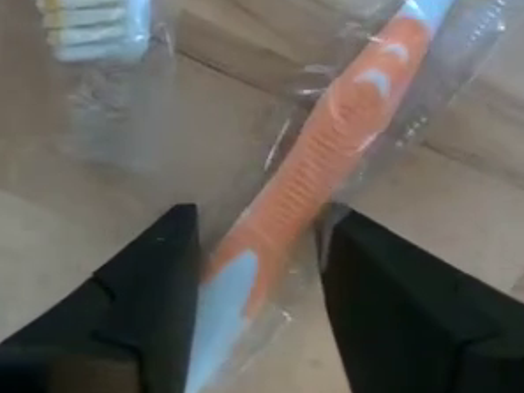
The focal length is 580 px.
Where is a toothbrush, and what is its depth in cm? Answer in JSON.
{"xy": [353, 111], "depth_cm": 10.0}
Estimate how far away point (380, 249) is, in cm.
8.4
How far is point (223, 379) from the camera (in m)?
0.12
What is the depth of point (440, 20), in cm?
10.0
